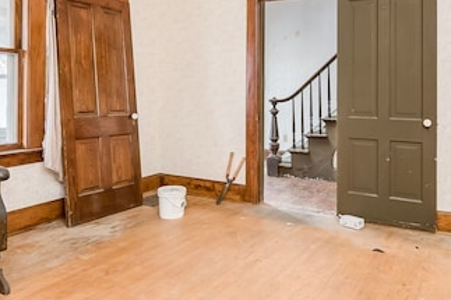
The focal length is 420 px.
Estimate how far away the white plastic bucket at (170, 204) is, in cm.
395.7
